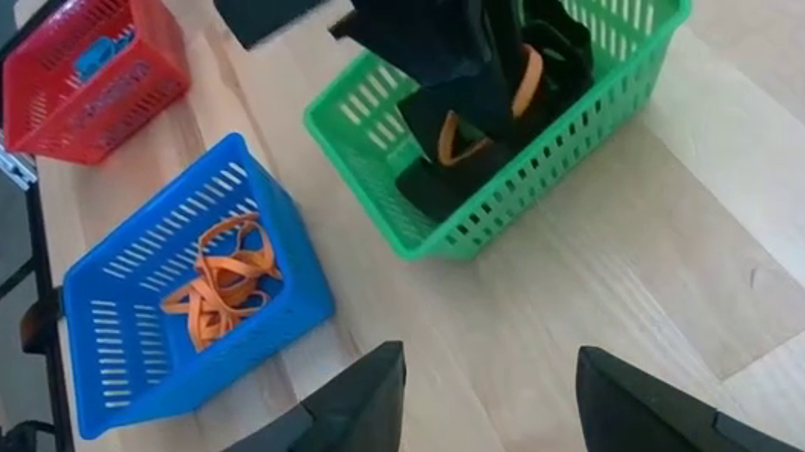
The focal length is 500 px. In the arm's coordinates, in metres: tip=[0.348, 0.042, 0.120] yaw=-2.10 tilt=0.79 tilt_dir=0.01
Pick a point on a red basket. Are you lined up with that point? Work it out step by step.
Red basket: at (74, 116)
Where the gripper would land if lowered straight down: (603, 395)
Gap right in the image ≈ -0.360 m
Gap up in the image ≈ 0.213 m
Image right, in the arm's axes = (cos(yaw), sin(yaw)) = (cos(-2.10), sin(-2.10)) = (-0.505, -0.863)
Image up, in the arm's axes = (-sin(yaw), cos(yaw)) = (0.863, -0.505)
Move = gap right × image right + gap up × image up = -0.360 × (-0.505, -0.863) + 0.213 × (0.863, -0.505) = (0.366, 0.203) m
Goal = tip + move = (0.348, 0.042) + (0.366, 0.203) = (0.714, 0.245) m
Distance to move = √(0.366² + 0.203²) = 0.419 m
Lined up (within 0.02 m)? 0.419 ≥ 0.02, so no
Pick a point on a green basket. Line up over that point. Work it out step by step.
Green basket: at (352, 119)
Where the gripper would land if lowered straight down: (603, 395)
Gap right in the image ≈ -0.107 m
Gap up in the image ≈ 0.142 m
Image right, in the arm's axes = (cos(yaw), sin(yaw)) = (cos(-2.10), sin(-2.10)) = (-0.505, -0.863)
Image up, in the arm's axes = (-sin(yaw), cos(yaw)) = (0.863, -0.505)
Move = gap right × image right + gap up × image up = -0.107 × (-0.505, -0.863) + 0.142 × (0.863, -0.505) = (0.177, 0.021) m
Goal = tip + move = (0.348, 0.042) + (0.177, 0.021) = (0.525, 0.063) m
Distance to move = √(0.177² + 0.021²) = 0.178 m
Lined up already (within 0.02 m)? 0.178 ≥ 0.02, so no
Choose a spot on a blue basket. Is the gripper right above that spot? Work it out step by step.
Blue basket: at (129, 327)
Where the gripper would land if lowered straight down: (603, 395)
Gap right in the image ≈ -0.281 m
Gap up in the image ≈ 0.047 m
Image right, in the arm's axes = (cos(yaw), sin(yaw)) = (cos(-2.10), sin(-2.10)) = (-0.505, -0.863)
Image up, in the arm's axes = (-sin(yaw), cos(yaw)) = (0.863, -0.505)
Move = gap right × image right + gap up × image up = -0.281 × (-0.505, -0.863) + 0.047 × (0.863, -0.505) = (0.182, 0.219) m
Goal = tip + move = (0.348, 0.042) + (0.182, 0.219) = (0.530, 0.261) m
Distance to move = √(0.182² + 0.219²) = 0.285 m
Lined up (within 0.02 m)? 0.285 ≥ 0.02, so no
